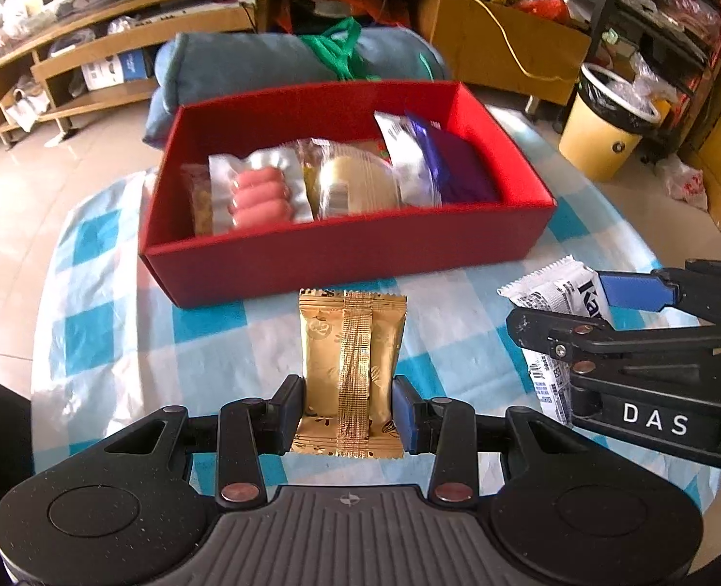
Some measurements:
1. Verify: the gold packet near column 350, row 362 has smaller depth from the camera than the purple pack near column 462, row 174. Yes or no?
Yes.
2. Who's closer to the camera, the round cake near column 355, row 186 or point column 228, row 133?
round cake near column 355, row 186
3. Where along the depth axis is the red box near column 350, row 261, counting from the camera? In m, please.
0.240
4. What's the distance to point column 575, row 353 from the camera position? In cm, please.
10.3
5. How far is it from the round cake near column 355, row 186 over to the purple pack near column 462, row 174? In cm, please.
9.4
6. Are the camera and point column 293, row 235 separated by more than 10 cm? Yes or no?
Yes.
